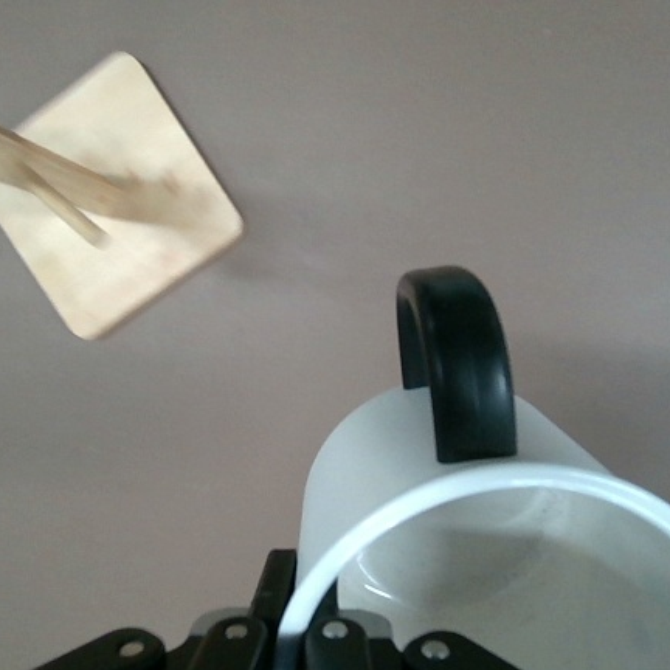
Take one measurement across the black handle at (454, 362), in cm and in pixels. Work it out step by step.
Actual size ≈ 4.0 cm
Edge pixels: (443, 267), (466, 459)
Size in pixels = √((466 − 443)² + (459 − 267)²) = 193 px
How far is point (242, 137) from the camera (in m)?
0.449
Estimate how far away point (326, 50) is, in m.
0.438
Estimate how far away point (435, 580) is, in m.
0.196
